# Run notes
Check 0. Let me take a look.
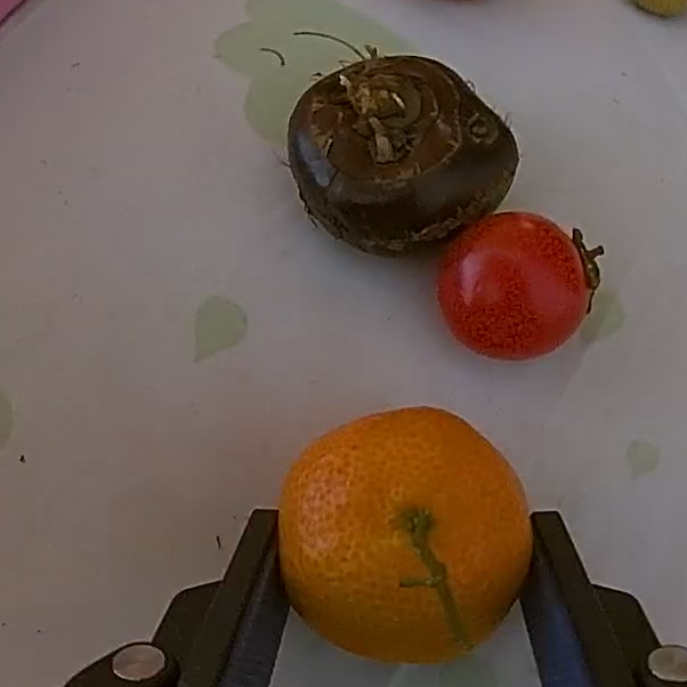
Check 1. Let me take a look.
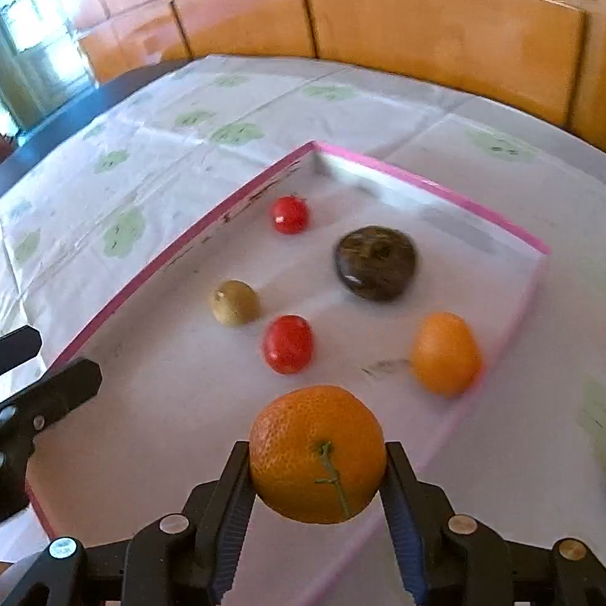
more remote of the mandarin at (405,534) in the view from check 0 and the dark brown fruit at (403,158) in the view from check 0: The dark brown fruit.
